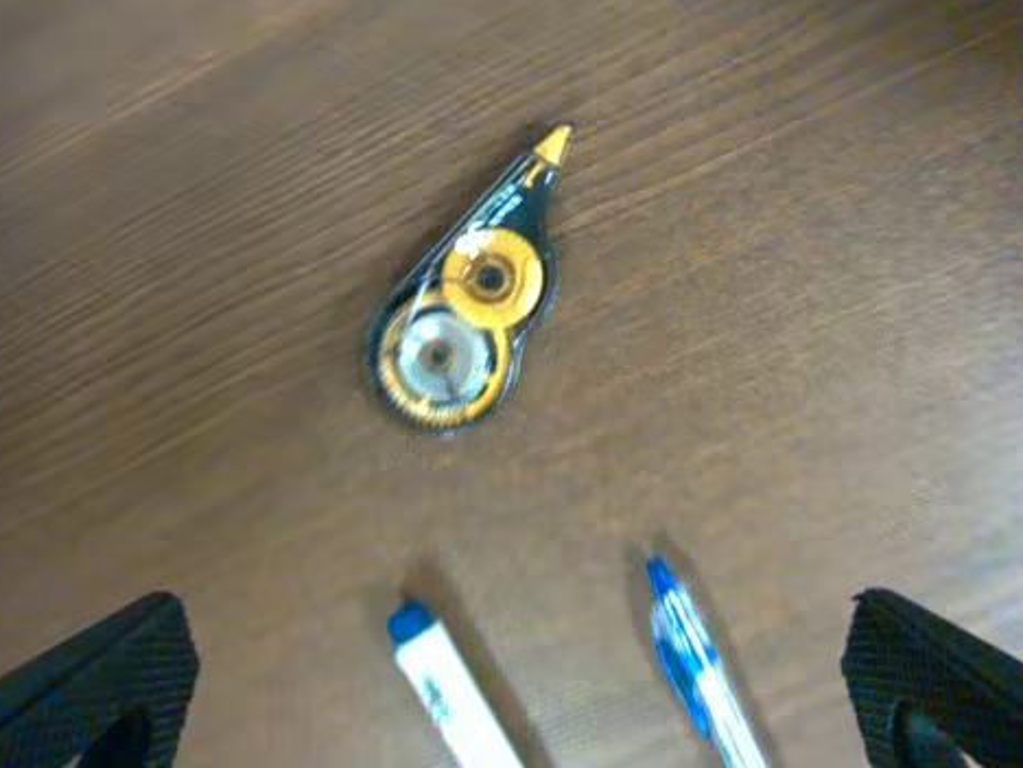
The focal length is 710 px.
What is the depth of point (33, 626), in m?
0.251
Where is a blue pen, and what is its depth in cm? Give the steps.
Location: (689, 657)
Endpoints: (669, 681), (720, 657)
Apparent size = √((720 - 669)² + (681 - 657)²) = 56 px
Real size ≈ 1.6 cm
Depth = focal length · real size / apparent size = 710 · 1.6 / 56 = 20.3 cm
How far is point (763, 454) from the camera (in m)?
0.205
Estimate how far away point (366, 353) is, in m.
0.213
